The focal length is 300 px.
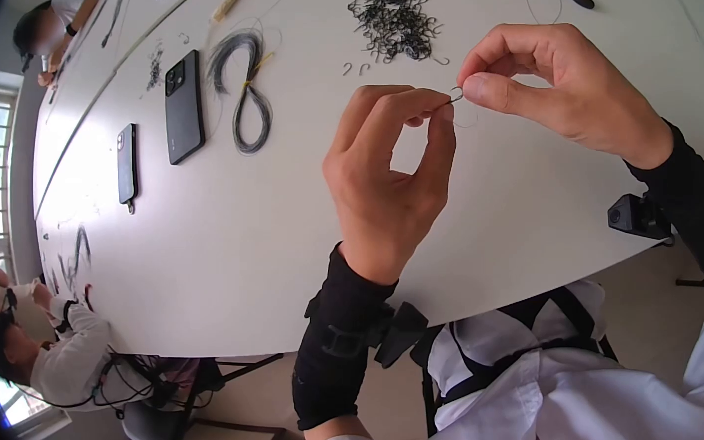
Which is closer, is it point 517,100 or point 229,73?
point 517,100

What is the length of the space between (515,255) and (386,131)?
0.636ft

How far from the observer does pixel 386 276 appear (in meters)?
0.214

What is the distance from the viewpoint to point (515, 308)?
1.299 feet

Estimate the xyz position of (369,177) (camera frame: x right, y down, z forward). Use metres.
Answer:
(0.009, -0.022, 0.162)

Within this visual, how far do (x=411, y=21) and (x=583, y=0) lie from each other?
0.210 metres

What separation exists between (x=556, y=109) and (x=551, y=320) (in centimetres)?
37.5

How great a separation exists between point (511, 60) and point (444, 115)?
0.212ft

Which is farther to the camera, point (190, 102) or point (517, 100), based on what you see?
point (190, 102)

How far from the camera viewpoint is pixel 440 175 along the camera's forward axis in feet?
0.599

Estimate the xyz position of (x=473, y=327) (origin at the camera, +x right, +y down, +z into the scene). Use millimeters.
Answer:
(177, 167, 414)

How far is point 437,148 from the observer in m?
0.179

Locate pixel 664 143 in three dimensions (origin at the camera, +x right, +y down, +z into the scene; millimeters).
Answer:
(180, -45, 102)

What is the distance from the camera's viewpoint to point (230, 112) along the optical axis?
35.3cm

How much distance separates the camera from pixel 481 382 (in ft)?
1.195

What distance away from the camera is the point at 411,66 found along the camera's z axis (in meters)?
0.280

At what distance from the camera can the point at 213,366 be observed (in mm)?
863

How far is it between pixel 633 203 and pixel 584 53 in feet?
0.464

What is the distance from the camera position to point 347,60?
11.85 inches

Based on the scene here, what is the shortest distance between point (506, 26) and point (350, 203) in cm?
14.8
